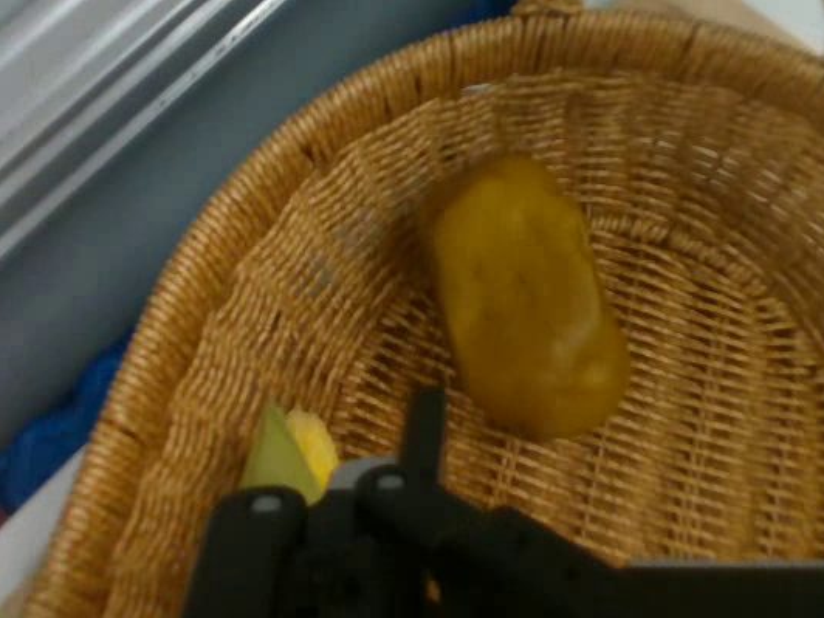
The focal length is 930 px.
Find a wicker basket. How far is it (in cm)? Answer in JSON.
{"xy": [792, 231], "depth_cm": 30.0}
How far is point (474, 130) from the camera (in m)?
0.292
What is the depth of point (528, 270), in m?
0.271
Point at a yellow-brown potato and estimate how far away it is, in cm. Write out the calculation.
Pixel: (536, 339)
Opposite edges: (477, 168), (568, 435)
Size in pixels = sqrt((568 - 477)**2 + (435 - 168)**2) = 282 px
True size ~ 8.4 cm
Distance from the camera = focal length * true size / size in pixels = 930 * 8.4 / 282 = 27.7 cm
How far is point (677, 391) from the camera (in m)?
0.303
